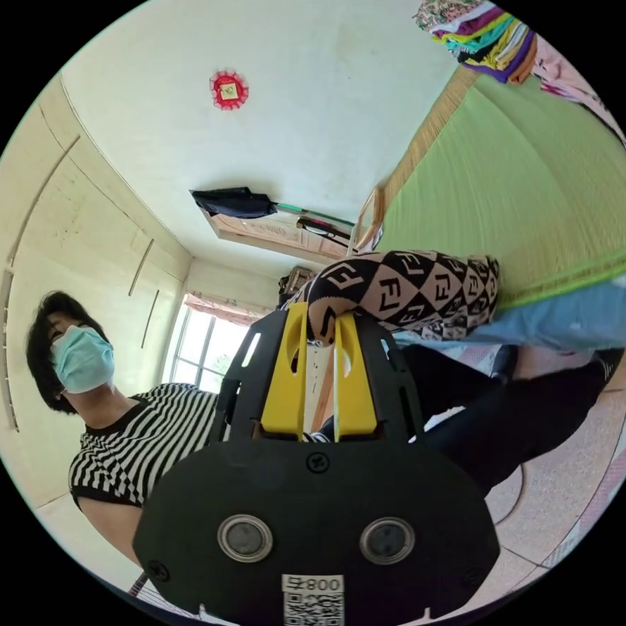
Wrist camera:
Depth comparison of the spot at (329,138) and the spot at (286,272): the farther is the spot at (286,272).
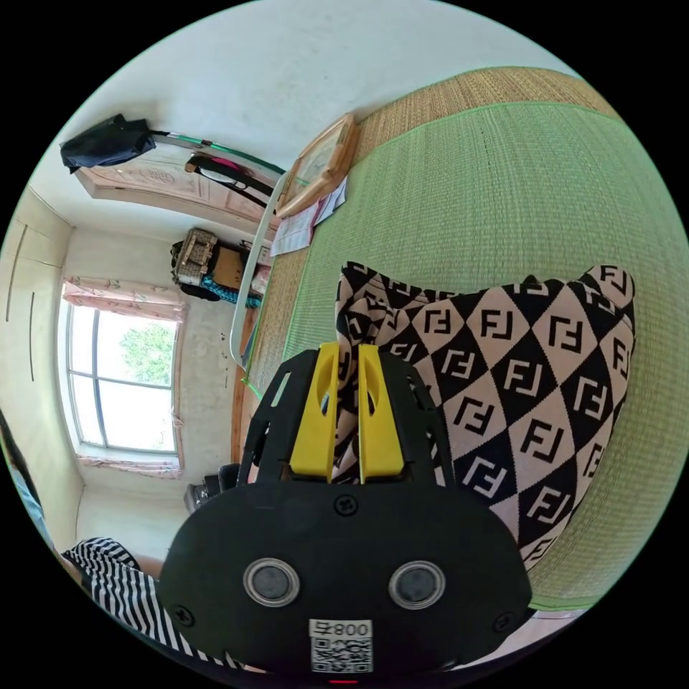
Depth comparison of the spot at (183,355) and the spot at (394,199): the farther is the spot at (183,355).
